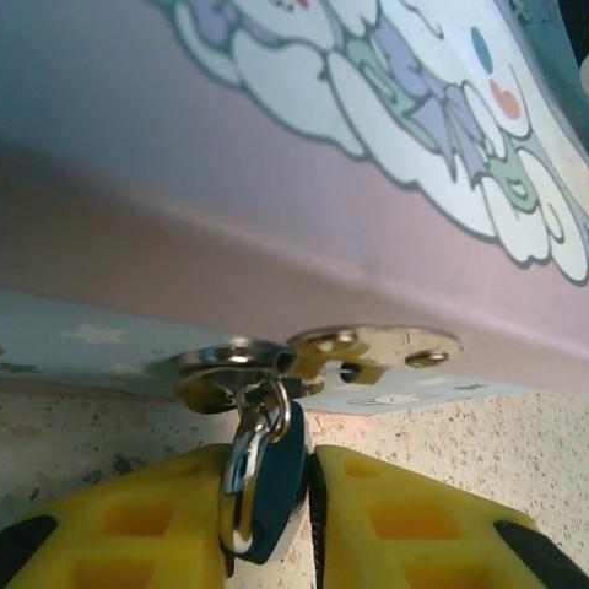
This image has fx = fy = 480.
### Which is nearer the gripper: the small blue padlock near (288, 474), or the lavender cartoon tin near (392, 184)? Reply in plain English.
Nearer: the small blue padlock

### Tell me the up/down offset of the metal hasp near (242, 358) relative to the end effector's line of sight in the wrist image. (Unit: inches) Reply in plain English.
That's 1.6 inches up, gripper frame.

